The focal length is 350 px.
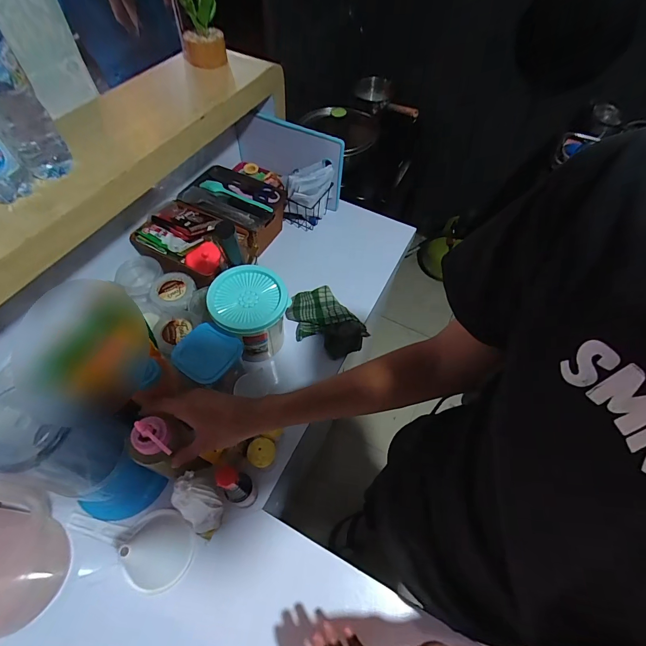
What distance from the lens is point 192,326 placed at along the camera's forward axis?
64.2 centimetres

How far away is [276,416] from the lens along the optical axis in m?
0.426

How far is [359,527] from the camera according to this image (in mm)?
1181

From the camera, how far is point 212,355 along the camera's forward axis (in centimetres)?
57.9

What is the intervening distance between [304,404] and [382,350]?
4.222 feet

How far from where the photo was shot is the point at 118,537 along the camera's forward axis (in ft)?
1.725

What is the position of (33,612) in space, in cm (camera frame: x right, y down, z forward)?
(-38.3, 38.3, 46.3)

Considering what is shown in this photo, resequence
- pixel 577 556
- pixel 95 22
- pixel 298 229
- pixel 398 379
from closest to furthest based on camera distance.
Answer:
pixel 577 556 → pixel 398 379 → pixel 298 229 → pixel 95 22

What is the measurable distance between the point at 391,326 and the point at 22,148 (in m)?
1.436

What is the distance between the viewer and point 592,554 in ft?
0.835

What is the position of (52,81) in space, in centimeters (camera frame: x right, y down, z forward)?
(-47.6, -42.5, 61.7)

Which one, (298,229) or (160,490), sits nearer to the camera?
(160,490)

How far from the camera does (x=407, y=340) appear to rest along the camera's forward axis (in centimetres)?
168.8

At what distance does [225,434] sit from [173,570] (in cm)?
26.3

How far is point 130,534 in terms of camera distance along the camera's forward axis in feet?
1.739

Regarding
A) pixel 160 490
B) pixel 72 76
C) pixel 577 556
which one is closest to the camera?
pixel 577 556

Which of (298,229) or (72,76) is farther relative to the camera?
(298,229)

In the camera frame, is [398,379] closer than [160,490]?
Yes

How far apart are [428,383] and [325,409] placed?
0.432ft

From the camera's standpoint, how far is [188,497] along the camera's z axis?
426 millimetres

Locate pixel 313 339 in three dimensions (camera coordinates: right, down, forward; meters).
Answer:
(-0.019, 0.034, 0.718)

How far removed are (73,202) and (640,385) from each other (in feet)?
2.090

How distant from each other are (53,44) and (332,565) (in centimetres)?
96.2
